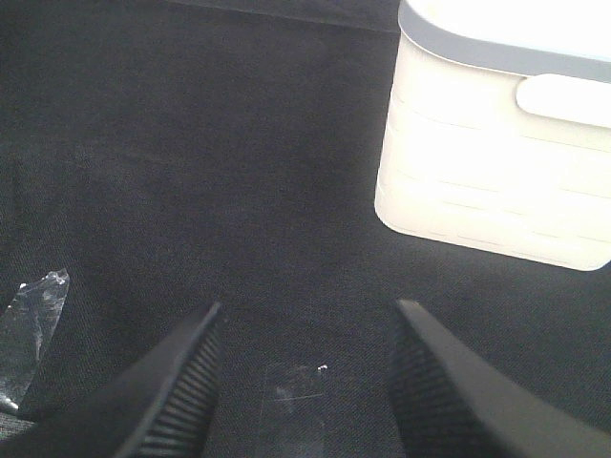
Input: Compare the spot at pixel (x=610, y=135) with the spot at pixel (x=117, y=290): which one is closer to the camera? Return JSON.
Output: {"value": "spot at pixel (x=610, y=135)"}
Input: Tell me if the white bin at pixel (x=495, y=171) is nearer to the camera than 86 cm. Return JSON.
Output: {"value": true}
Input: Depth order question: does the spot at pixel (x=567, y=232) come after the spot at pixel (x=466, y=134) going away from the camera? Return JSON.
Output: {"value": true}
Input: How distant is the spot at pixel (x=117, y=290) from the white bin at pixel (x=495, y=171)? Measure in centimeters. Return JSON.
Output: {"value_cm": 30.0}
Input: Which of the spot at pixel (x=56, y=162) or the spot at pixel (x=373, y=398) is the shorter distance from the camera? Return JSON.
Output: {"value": "spot at pixel (x=373, y=398)"}
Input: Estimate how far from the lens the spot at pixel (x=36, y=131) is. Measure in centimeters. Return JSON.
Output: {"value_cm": 47.9}
